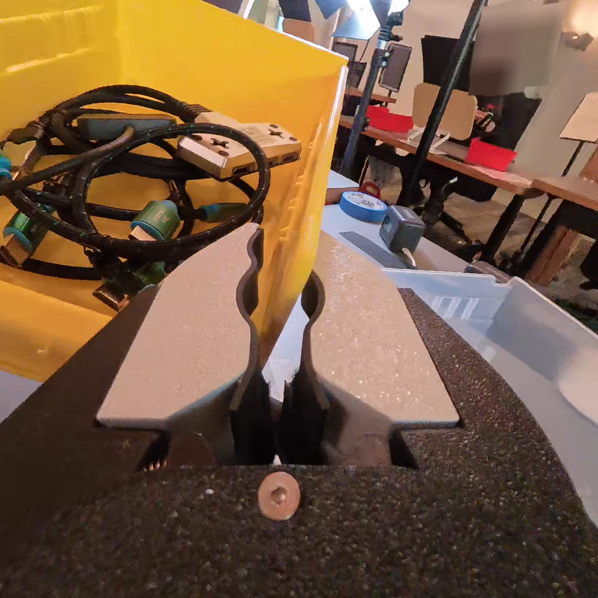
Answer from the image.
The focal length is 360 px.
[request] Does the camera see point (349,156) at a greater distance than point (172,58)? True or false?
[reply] True
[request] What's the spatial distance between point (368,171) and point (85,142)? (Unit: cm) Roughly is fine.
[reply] 287 centimeters
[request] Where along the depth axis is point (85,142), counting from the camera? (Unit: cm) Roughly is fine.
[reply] 20 centimeters
